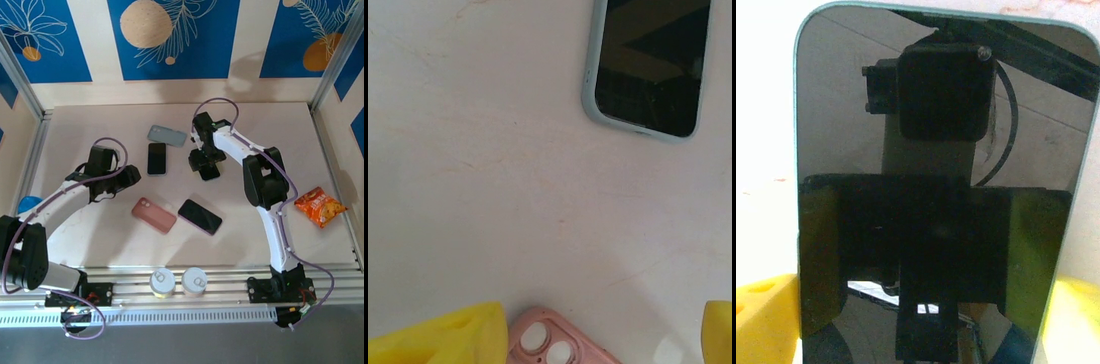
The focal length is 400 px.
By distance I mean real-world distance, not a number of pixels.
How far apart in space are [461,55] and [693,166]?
0.144 m

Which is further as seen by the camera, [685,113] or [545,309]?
[685,113]

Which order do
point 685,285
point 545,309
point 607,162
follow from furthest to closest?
point 685,285
point 607,162
point 545,309

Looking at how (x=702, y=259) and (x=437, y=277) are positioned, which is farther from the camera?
(x=702, y=259)

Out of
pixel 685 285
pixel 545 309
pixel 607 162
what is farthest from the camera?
pixel 685 285

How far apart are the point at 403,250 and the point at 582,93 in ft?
0.359

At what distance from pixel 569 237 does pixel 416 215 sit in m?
0.071

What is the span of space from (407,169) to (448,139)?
0.020m

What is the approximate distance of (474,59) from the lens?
179 mm

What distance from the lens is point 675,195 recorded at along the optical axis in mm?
227

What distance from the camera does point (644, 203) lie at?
0.218 metres

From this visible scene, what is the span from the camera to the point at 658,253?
0.728ft

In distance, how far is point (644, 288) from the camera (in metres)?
0.218

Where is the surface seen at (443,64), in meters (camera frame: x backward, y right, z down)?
(-0.174, -0.045, -0.050)

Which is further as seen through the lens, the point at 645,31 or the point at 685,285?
the point at 685,285

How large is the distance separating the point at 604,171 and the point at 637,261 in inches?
2.13

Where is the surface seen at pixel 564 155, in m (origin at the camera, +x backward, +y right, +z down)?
(-0.197, 0.008, -0.013)

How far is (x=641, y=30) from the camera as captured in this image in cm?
20.4

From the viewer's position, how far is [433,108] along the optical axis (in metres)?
0.172

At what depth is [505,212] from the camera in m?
0.186

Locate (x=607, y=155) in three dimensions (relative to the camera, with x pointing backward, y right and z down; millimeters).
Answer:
(-207, 31, -14)

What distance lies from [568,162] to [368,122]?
0.088 m

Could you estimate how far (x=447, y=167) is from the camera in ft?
0.573
